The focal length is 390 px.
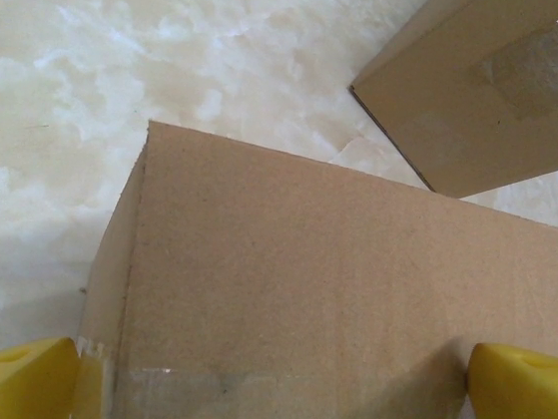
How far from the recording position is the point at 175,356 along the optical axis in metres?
0.06

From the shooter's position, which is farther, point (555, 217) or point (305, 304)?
point (555, 217)

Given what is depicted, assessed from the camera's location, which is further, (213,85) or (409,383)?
(213,85)

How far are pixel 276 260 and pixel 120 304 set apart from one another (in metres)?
0.03

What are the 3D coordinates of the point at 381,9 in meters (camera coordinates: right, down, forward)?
(0.097, -0.189, 0.375)

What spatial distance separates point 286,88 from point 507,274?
228 mm

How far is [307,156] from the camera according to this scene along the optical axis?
0.29 metres

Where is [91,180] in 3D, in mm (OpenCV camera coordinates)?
(-104, -16, 216)

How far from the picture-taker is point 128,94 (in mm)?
238

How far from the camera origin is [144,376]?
59mm

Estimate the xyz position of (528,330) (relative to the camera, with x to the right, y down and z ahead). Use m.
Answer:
(0.065, 0.031, 0.102)

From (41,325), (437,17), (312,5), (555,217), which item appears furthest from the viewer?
(555,217)

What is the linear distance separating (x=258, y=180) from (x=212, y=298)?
2.5 cm

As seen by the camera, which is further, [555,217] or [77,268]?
[555,217]

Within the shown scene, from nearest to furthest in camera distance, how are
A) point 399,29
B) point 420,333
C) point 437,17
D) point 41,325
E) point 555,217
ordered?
1. point 420,333
2. point 41,325
3. point 437,17
4. point 399,29
5. point 555,217

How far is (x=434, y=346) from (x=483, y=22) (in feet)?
0.72

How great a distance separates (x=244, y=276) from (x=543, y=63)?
0.801 ft

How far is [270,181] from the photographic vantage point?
8.0 centimetres

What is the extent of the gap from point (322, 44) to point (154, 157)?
0.953ft

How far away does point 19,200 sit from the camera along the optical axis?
7.74 inches

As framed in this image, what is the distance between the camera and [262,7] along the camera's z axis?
0.31m

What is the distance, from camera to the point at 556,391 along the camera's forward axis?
0.07m

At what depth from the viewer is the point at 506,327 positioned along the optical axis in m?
0.10
